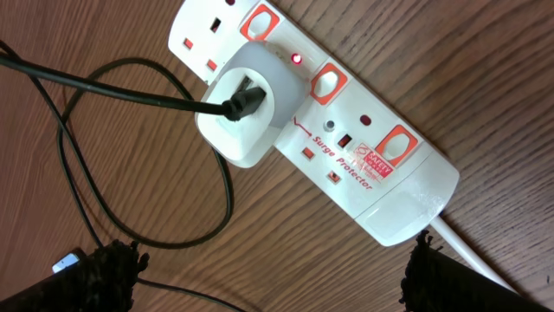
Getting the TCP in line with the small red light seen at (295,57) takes 0.012 meters right and 0.054 meters up.
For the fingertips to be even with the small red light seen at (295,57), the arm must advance 0.102 meters.
